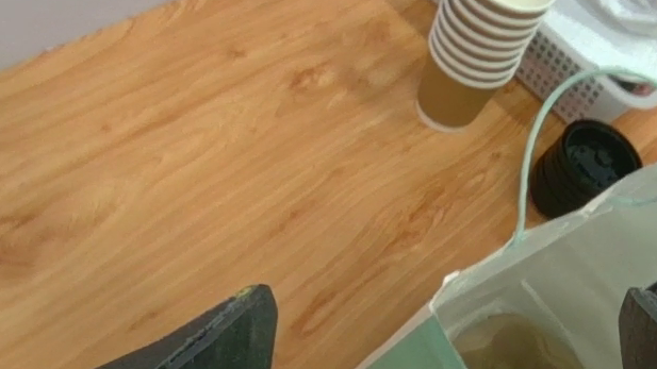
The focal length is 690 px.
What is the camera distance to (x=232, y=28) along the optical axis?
28.90 inches

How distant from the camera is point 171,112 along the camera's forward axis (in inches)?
26.04

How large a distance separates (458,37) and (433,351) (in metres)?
0.38

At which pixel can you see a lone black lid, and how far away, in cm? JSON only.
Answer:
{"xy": [585, 165], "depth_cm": 64.2}

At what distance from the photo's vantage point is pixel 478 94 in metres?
0.65

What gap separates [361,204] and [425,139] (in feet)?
0.36

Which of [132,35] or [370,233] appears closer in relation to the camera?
[370,233]

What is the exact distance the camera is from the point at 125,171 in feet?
2.03

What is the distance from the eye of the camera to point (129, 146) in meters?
0.63

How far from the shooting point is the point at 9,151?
60.9 cm

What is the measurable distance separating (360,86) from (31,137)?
30.0cm

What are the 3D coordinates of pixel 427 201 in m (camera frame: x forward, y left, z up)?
(0.659, -0.096, -0.017)

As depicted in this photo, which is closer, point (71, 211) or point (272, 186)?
point (71, 211)

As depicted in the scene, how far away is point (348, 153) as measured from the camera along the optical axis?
2.209 feet

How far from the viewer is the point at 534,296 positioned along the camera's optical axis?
532mm

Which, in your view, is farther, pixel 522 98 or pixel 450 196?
pixel 522 98

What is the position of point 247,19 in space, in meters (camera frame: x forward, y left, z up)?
(0.744, 0.079, 0.168)

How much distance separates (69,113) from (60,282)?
16.1 cm
